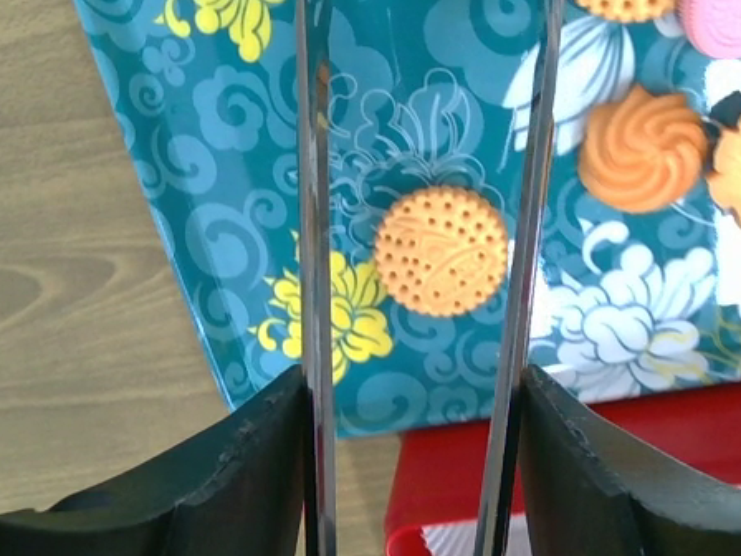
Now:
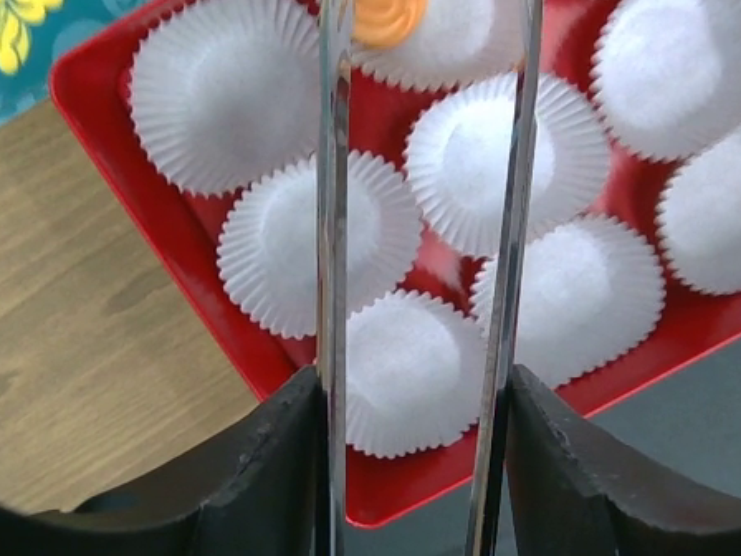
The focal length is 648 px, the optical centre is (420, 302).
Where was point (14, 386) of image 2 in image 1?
out of view
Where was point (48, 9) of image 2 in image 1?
[374, 354]
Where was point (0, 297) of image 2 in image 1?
hidden
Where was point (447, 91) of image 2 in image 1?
hidden
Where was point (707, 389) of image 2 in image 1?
out of view
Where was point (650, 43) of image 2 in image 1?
out of view
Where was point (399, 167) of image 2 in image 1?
out of view
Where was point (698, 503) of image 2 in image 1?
on the gripper
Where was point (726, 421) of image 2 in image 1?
out of view
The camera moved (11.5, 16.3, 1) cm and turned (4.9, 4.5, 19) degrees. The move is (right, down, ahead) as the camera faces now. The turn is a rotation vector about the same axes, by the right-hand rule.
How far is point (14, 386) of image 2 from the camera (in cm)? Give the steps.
Match in image 1: out of view, so can't triangulate
Estimated depth ≈ 28.9 cm
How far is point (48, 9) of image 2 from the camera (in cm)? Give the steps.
Match in image 1: (374, 354)
Lens distortion: small
Without the rotation = (374, 354) rotated by (-4.9, -4.5, -19) degrees = (352, 431)
Shift in y = 431 - 9 = 422 px
Pixels from centre = 431 - 302 = 129 px
Depth = (focal length × move down - pixels from centre × move ahead) / shift = (648 × 16.3 - 129 × 1) / 422 = (10562.4 - 129) / 422 = 10433.4 / 422 = 24.7 cm
